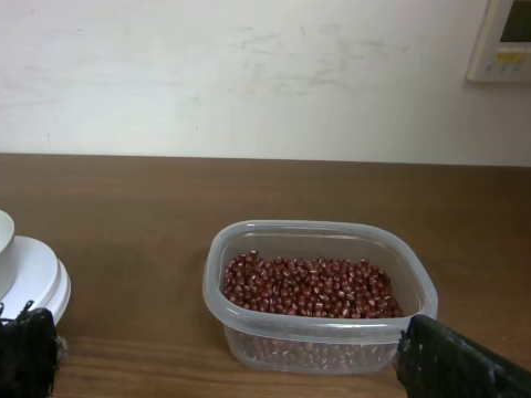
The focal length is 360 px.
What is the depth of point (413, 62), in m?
0.533
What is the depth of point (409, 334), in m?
0.093
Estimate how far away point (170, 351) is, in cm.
28.4
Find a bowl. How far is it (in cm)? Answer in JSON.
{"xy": [301, 344], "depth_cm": 23.7}
